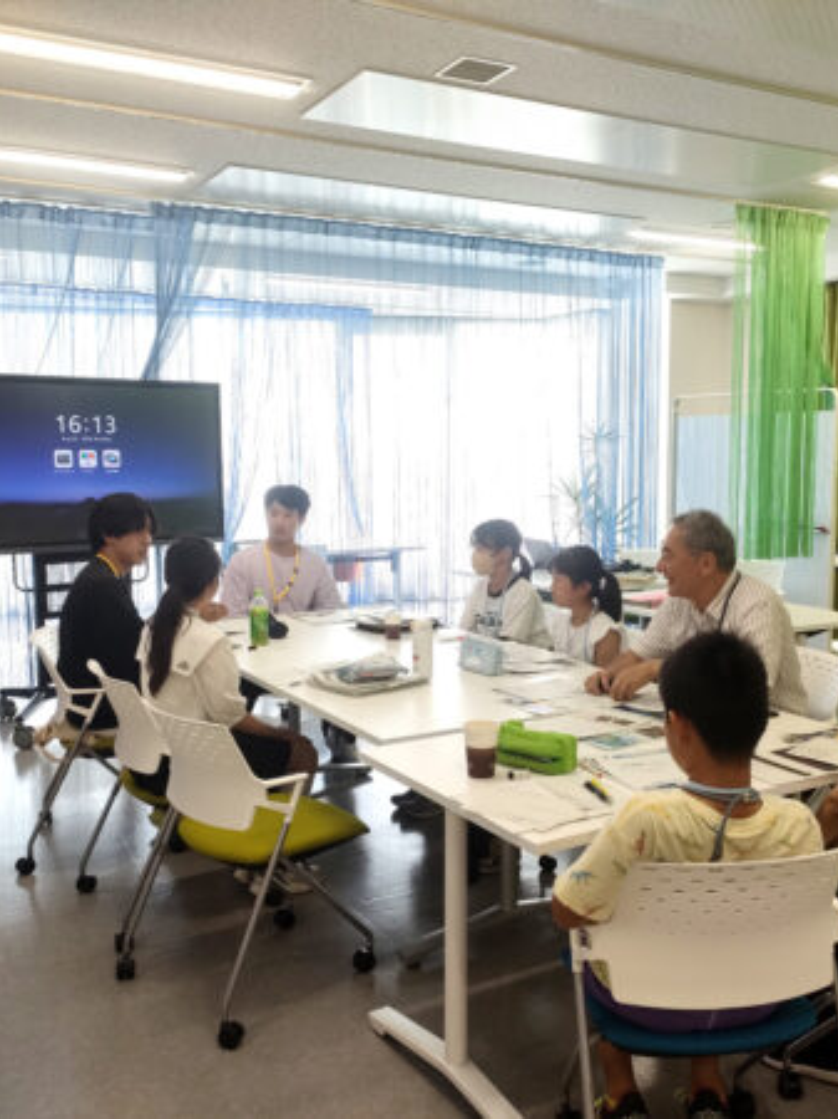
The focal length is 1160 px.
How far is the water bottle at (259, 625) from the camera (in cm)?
451.0
